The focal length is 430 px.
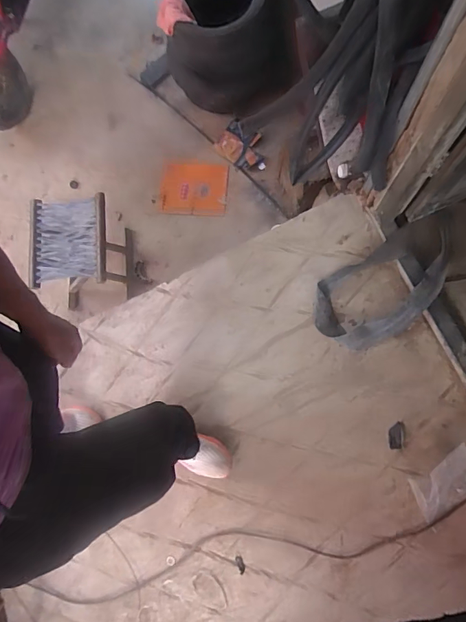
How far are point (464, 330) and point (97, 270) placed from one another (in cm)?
108.7

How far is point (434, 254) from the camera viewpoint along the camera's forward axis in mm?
1146

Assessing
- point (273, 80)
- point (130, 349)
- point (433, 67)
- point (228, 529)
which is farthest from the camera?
point (273, 80)

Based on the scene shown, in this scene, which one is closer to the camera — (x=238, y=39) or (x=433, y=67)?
(x=433, y=67)

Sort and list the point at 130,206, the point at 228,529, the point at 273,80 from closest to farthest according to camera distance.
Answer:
the point at 228,529 < the point at 273,80 < the point at 130,206

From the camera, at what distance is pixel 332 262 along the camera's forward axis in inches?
47.93

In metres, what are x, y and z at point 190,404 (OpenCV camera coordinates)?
(-0.129, 0.283, 1.294)

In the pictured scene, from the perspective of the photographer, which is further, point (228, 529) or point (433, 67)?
point (228, 529)

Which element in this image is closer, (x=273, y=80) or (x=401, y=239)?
(x=401, y=239)

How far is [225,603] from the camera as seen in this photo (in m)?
1.211

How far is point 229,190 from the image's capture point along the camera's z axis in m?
1.657

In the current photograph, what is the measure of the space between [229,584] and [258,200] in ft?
4.171

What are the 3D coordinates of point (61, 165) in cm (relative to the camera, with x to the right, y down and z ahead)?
(-73.7, -62.4, 182.7)

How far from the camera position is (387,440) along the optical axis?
1123 millimetres

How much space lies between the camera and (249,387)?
4.126ft

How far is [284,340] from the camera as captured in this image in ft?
4.023

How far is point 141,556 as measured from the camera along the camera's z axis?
1299 millimetres

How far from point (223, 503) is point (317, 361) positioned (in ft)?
1.628

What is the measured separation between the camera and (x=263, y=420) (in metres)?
1.232

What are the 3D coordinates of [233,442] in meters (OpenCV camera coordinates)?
(0.001, 0.382, 1.242)

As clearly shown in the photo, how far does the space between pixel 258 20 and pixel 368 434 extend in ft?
4.830

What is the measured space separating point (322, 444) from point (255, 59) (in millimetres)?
1323

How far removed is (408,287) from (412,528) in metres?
0.612
